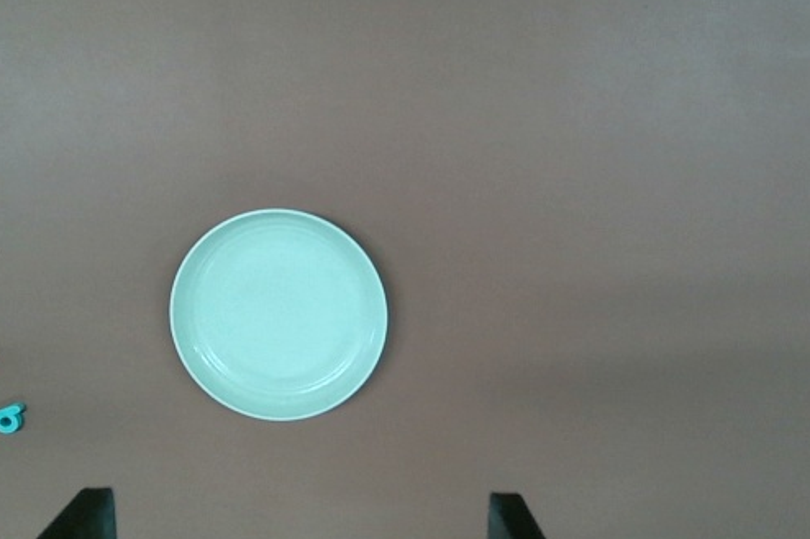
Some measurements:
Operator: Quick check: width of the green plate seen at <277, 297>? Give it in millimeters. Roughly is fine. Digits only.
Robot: 199
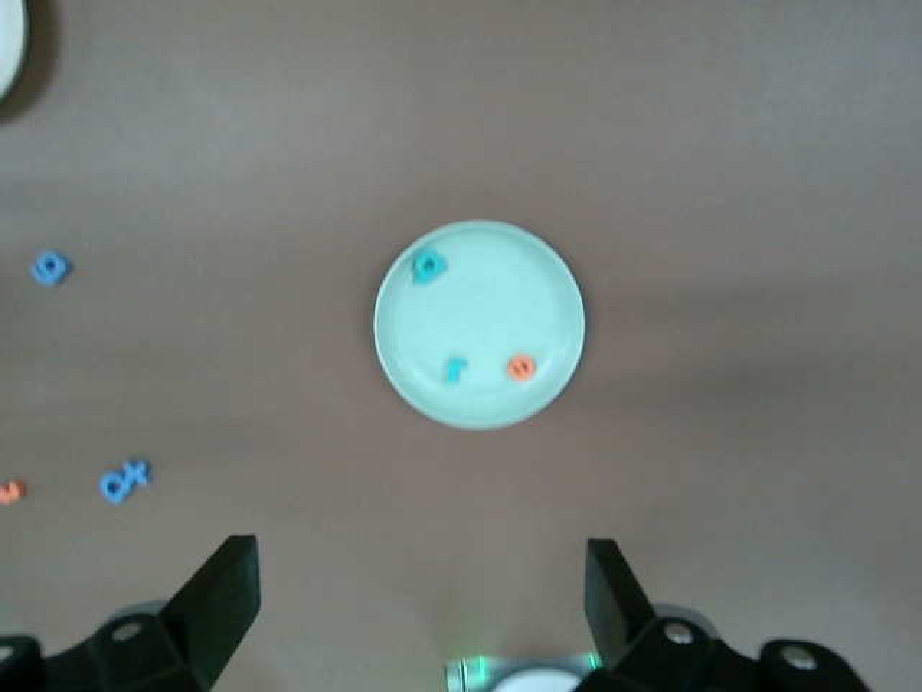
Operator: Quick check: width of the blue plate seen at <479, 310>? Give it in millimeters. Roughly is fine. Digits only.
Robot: 198
